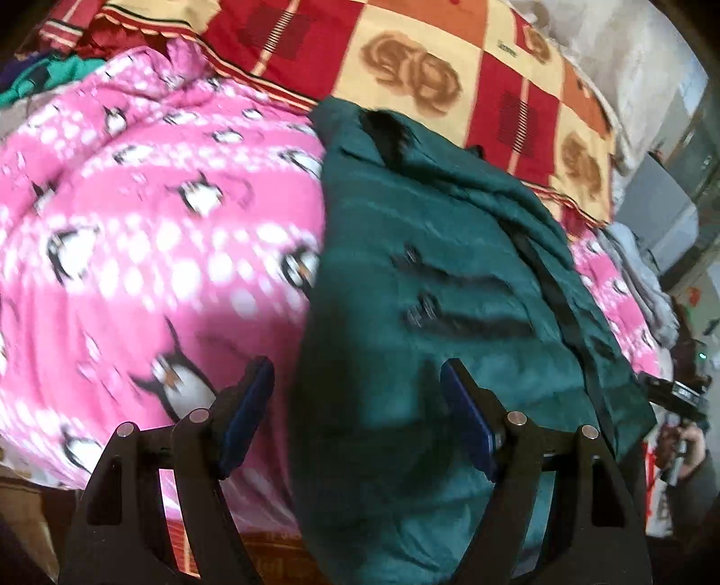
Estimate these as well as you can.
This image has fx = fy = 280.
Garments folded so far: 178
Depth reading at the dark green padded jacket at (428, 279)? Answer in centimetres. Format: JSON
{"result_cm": 17}
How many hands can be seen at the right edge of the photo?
There is one hand at the right edge.
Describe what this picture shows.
A dark green padded jacket lies on a pink penguin-print blanket, with a red and yellow patterned cloth behind it and black gripper fingers in the foreground.
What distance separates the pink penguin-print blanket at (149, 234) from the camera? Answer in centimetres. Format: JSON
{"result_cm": 14}
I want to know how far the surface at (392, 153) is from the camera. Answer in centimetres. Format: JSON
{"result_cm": 24}
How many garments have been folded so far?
So far, 178 garments have been folded.
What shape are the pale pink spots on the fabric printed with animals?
The pale pink spots are round to oval.
